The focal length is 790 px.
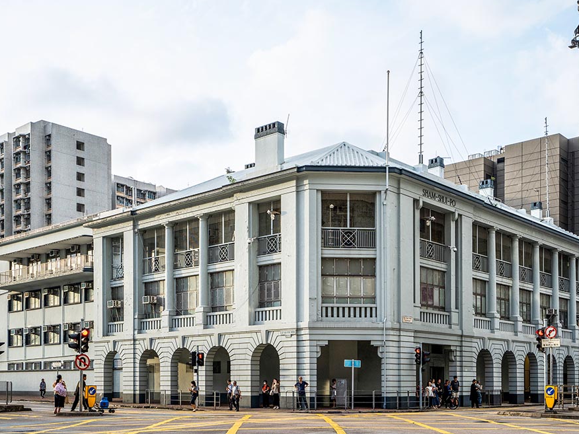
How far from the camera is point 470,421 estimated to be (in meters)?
29.3

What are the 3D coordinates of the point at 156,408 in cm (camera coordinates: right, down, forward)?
(-713, 1032, 4265)

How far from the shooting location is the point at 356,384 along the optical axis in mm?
43076

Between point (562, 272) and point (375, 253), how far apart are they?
25315 mm

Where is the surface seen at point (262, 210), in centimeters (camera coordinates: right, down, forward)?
(-148, -36, 4380)

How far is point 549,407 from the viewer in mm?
31574

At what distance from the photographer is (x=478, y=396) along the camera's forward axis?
44.7m

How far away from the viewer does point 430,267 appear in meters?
44.3

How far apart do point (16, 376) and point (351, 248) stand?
34550 millimetres

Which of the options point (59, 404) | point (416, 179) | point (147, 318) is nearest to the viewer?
point (59, 404)

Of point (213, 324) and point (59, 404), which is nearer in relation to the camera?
point (59, 404)

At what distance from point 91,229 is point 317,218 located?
21.1m

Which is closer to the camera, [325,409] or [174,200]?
[325,409]

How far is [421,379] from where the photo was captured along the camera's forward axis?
135 feet

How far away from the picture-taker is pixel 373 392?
38.3m

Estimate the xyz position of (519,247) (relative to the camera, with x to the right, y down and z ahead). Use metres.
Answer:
(15.79, 2.09, 54.65)

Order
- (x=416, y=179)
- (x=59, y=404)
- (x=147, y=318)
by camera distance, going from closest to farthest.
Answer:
(x=59, y=404), (x=416, y=179), (x=147, y=318)

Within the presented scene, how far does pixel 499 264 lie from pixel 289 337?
17921 millimetres

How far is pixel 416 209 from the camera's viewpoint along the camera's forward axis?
142ft

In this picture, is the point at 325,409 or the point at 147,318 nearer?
the point at 325,409

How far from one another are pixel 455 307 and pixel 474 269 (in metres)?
3.72

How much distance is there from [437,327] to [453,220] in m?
6.46

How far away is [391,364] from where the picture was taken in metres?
40.1
